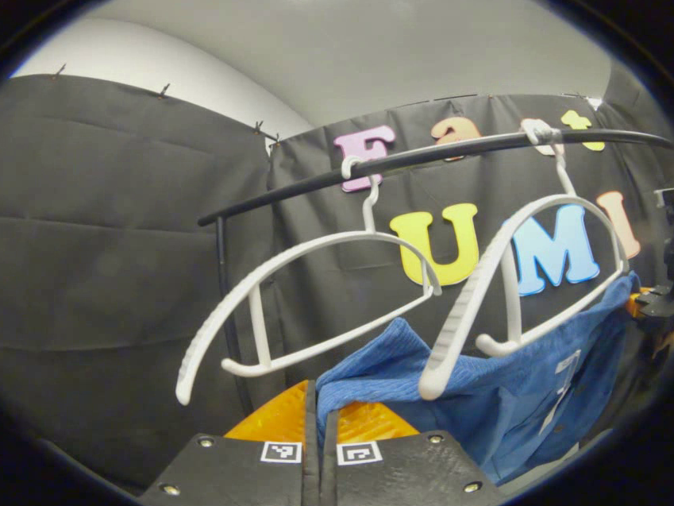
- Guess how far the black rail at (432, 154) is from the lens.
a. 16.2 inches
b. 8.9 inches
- b. 8.9 inches
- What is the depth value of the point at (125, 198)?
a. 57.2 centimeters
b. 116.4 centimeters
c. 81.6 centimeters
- a. 57.2 centimeters
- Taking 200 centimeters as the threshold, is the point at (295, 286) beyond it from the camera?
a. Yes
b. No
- b. No
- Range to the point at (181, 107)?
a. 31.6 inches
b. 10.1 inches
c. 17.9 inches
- a. 31.6 inches
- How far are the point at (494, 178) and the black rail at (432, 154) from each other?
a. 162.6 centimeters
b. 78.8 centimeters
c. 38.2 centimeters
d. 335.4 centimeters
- b. 78.8 centimeters
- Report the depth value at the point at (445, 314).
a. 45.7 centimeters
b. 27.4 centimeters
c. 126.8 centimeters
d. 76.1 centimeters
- d. 76.1 centimeters
